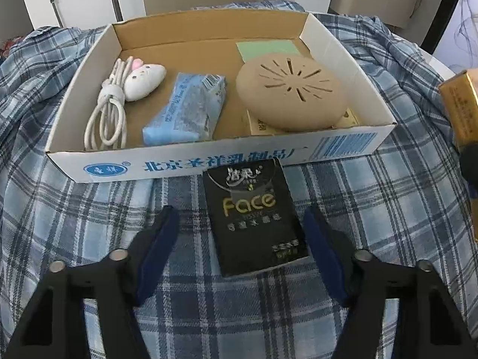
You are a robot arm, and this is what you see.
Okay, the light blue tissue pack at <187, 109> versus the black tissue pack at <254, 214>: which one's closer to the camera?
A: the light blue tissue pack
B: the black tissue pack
B
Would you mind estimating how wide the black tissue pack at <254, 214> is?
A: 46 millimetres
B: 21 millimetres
A
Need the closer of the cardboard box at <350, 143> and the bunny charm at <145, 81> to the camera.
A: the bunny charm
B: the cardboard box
B
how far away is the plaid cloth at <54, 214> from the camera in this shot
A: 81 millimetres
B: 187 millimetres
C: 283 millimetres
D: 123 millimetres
D
